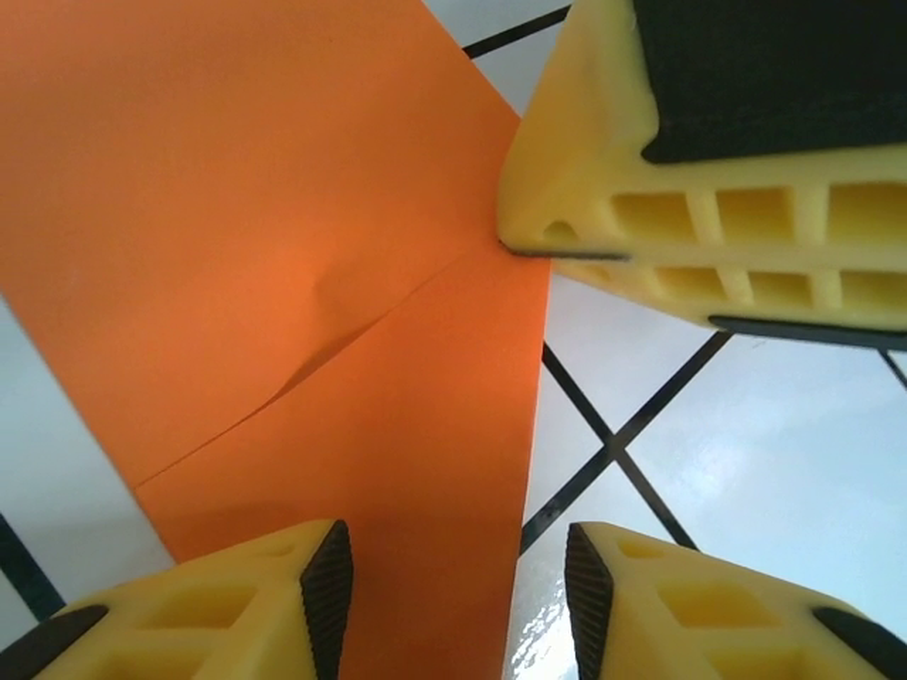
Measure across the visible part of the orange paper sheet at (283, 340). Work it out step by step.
Physical size ≈ 9.7 cm
Opposite edges: (34, 340), (540, 340)
Size in pixels = 540 - 34 = 506 px
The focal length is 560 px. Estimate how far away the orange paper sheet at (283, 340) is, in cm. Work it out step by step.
Distance = focal length * physical size / size in pixels = 560 * 9.7 / 506 = 10.7 cm
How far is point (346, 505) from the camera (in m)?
0.10
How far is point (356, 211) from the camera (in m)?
0.12
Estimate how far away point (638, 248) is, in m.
0.08
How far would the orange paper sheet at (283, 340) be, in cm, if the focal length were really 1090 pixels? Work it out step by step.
Distance = focal length * physical size / size in pixels = 1090 * 9.7 / 506 = 20.9 cm
